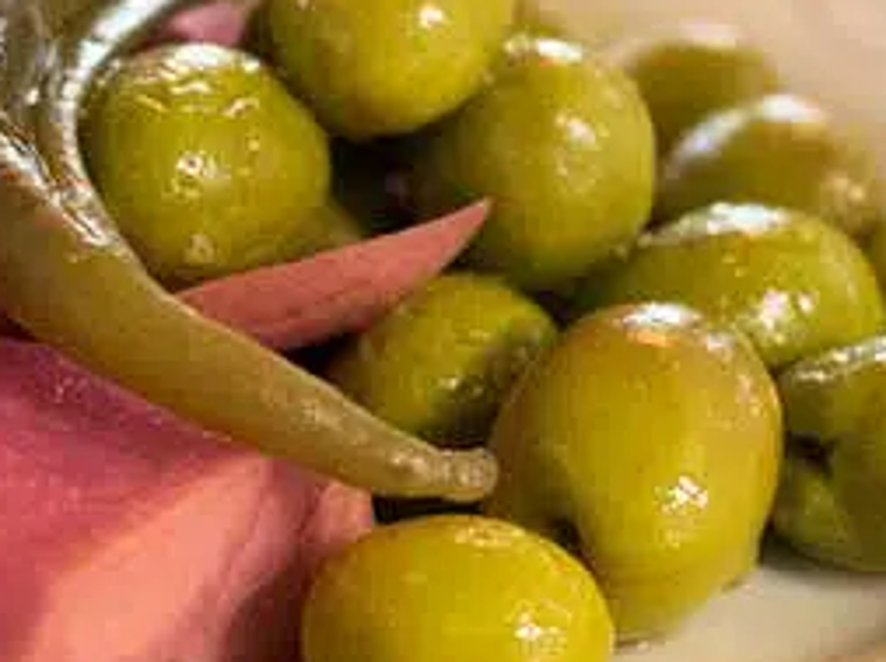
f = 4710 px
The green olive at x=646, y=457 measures 2.0 cm across.
